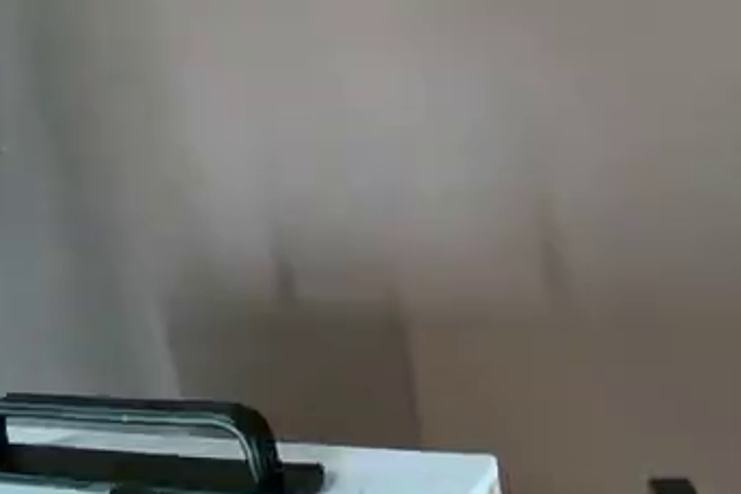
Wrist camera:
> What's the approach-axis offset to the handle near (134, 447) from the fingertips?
211mm
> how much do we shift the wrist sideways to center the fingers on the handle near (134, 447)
138mm left
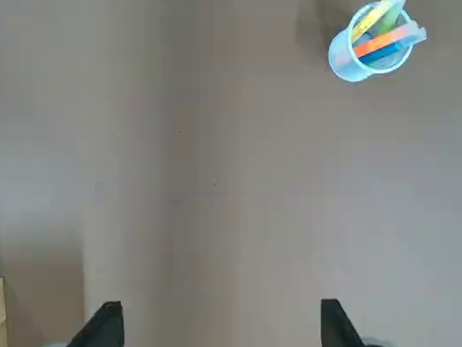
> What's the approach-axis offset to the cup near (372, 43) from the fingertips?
333mm
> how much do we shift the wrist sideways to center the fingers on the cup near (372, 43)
186mm right
